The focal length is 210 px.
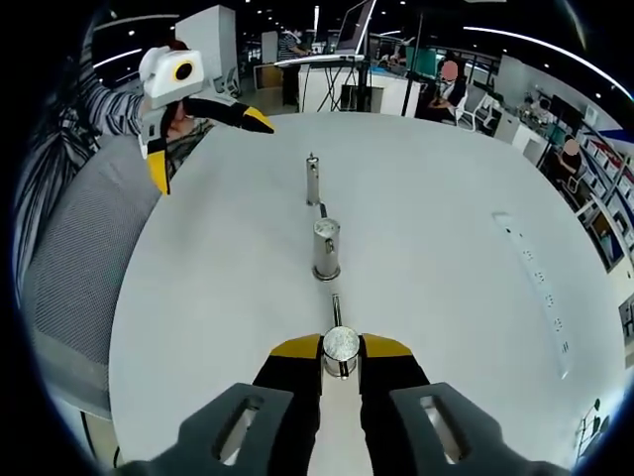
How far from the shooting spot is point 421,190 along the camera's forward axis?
29.2cm

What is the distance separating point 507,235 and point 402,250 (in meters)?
0.205

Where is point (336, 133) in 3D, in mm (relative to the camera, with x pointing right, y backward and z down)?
(13, -409, -235)

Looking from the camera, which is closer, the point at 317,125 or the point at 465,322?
the point at 465,322

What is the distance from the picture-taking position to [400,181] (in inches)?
11.89

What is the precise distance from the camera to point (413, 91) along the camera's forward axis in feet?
4.896

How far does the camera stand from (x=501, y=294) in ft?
0.605

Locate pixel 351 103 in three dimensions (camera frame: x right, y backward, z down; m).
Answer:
(0.254, -2.141, -1.689)

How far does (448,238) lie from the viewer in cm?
23.5

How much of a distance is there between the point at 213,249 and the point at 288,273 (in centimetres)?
9.7

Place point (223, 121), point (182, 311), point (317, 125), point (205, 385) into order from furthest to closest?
point (317, 125)
point (223, 121)
point (182, 311)
point (205, 385)

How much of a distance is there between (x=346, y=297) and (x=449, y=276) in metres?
0.117

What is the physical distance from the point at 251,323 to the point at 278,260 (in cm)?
7.1

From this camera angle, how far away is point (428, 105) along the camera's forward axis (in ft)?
5.607

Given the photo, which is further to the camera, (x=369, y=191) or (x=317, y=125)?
(x=317, y=125)

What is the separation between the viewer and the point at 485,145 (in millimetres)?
498

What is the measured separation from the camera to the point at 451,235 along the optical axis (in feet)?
0.780

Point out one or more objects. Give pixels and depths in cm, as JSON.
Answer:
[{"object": "end metal pin", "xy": [339, 345], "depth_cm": 10.0}]
